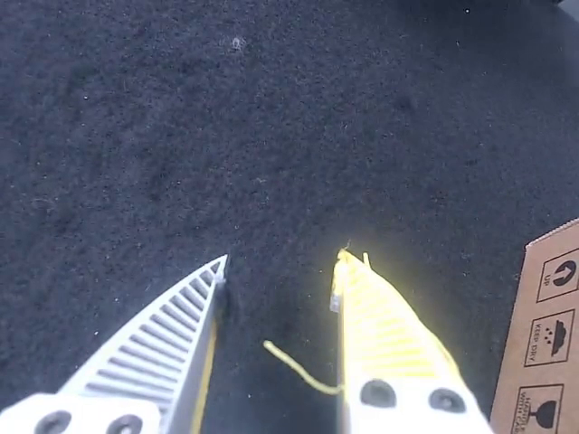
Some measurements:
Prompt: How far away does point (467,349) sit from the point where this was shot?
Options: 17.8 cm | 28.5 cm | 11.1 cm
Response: 17.8 cm

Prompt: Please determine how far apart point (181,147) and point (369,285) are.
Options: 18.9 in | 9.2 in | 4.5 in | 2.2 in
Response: 4.5 in

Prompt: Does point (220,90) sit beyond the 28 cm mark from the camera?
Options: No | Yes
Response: No

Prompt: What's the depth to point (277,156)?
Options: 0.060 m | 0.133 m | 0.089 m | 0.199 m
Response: 0.199 m

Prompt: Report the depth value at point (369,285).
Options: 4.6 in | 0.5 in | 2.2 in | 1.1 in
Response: 4.6 in

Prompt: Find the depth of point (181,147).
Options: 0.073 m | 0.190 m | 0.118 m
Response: 0.190 m

